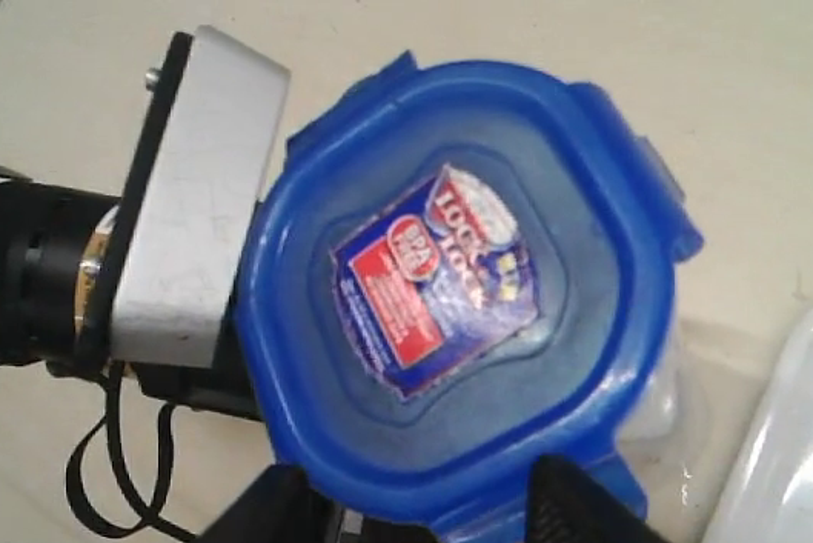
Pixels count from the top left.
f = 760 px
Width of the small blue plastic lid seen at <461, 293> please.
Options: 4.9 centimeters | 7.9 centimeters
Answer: 7.9 centimeters
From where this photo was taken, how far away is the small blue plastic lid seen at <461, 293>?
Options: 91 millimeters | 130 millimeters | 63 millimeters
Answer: 130 millimeters
